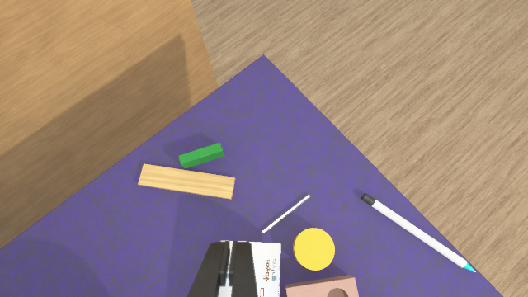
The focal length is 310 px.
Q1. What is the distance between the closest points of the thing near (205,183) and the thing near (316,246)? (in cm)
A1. 8.8

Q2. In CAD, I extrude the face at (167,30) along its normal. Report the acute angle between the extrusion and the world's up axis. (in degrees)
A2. 90

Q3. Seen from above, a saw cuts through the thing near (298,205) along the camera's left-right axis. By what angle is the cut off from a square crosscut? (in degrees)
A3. 56

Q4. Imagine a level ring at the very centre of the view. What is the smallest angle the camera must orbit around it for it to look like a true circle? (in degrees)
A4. 18

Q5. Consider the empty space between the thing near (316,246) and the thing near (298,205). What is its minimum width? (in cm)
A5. 2.4

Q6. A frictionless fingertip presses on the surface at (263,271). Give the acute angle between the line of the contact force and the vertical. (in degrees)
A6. 29

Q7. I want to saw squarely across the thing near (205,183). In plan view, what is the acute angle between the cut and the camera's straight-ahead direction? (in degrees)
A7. 9

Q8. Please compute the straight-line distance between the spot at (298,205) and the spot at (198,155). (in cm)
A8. 13.2

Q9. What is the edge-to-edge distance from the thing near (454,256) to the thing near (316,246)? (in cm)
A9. 6.1

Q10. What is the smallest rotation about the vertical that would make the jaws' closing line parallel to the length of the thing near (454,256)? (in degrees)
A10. 37

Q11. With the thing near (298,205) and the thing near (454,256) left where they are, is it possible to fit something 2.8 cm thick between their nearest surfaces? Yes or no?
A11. Yes.

